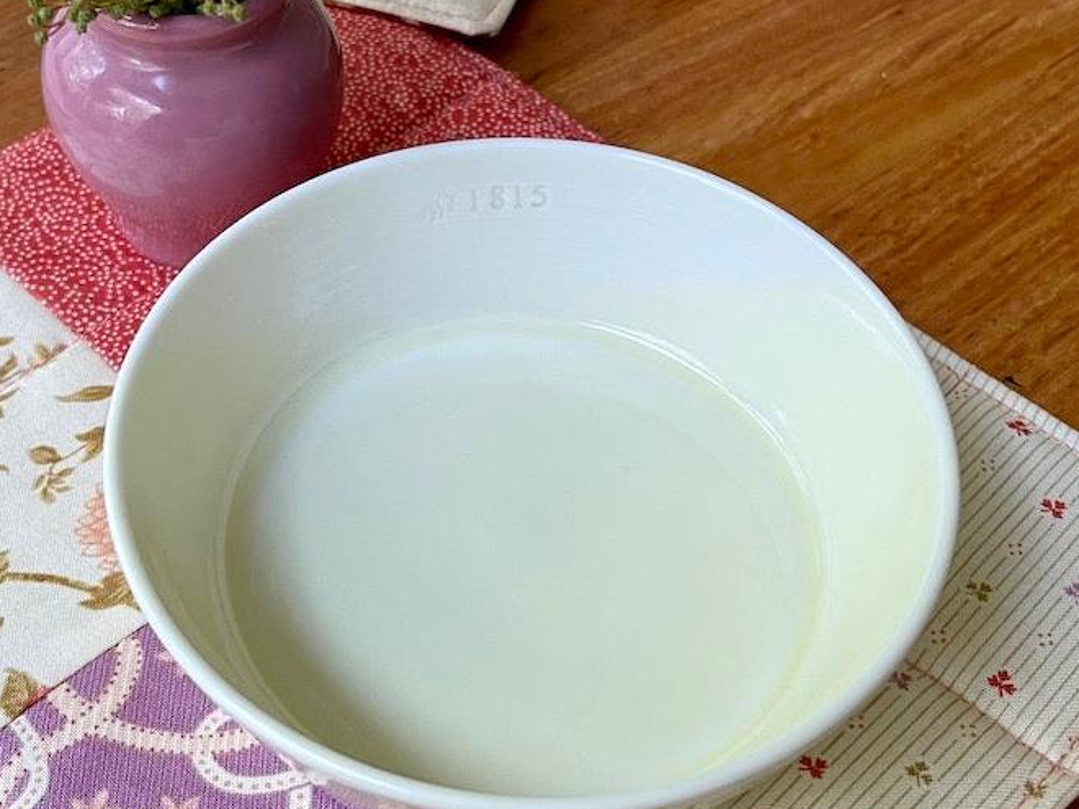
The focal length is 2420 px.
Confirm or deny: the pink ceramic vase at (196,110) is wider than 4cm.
yes

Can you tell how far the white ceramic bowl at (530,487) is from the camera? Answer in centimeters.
roughly 46.7cm

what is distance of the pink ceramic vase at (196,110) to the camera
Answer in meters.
roughly 0.486m

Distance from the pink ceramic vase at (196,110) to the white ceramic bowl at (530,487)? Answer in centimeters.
roughly 10.0cm

